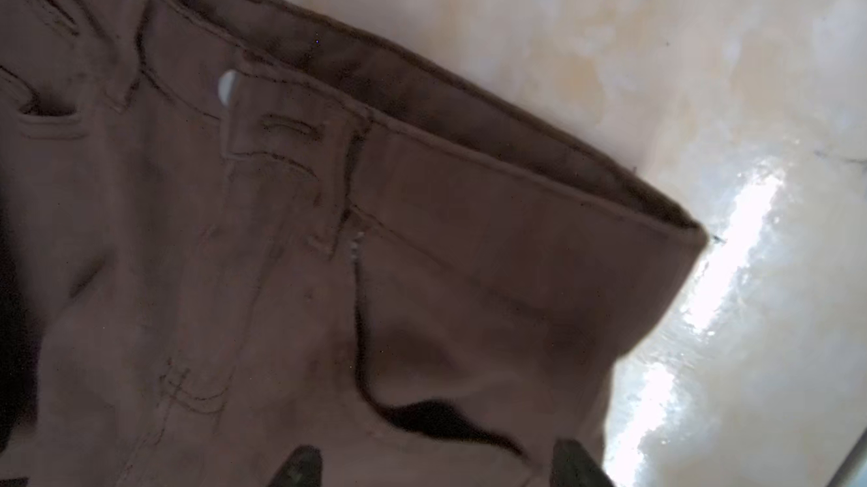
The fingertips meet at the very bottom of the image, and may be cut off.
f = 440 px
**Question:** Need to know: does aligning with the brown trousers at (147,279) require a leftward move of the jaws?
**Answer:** Yes.

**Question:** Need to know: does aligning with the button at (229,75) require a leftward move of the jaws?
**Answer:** Yes.

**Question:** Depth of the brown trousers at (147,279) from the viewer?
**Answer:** Close to 19.9 centimeters.

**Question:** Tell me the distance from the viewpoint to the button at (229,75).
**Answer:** 17.5 centimeters from the camera.

